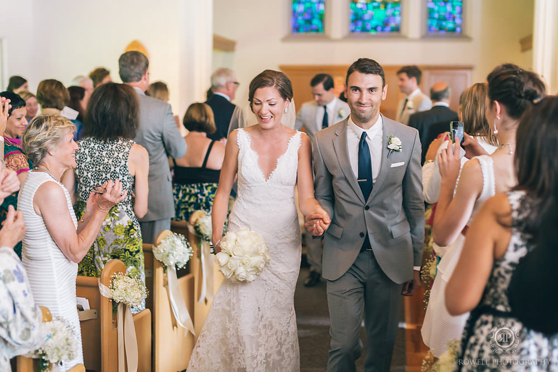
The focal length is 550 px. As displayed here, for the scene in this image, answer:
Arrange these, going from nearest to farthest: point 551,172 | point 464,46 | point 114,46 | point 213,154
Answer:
point 551,172 → point 213,154 → point 114,46 → point 464,46

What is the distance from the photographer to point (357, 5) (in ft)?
42.6

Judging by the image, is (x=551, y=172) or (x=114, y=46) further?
(x=114, y=46)

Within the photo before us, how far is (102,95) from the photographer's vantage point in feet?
11.5

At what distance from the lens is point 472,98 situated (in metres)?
3.16

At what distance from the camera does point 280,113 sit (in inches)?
124

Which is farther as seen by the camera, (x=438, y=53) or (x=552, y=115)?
(x=438, y=53)

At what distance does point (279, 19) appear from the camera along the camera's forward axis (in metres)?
13.0

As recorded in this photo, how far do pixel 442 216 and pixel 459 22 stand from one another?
11.7 meters

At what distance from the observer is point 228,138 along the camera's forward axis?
3316 millimetres

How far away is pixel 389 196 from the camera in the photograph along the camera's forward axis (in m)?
2.95

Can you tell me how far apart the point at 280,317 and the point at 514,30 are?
1132cm

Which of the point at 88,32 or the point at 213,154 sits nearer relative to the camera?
the point at 213,154

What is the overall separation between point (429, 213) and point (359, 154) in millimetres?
1719

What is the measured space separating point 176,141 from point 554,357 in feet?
10.5

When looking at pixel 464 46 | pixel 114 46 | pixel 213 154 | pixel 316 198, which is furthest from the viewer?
pixel 464 46

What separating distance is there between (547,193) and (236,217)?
1.92m

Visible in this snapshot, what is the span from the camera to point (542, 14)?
775 cm

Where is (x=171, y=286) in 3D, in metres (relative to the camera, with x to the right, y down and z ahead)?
(-0.70, 0.66, 3.60)

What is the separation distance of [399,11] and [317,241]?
863 cm

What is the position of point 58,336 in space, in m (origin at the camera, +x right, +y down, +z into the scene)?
(-0.83, 0.57, 2.09)

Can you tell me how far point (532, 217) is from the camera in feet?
5.19

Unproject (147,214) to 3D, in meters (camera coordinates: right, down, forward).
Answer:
(-1.01, 0.22, 4.21)
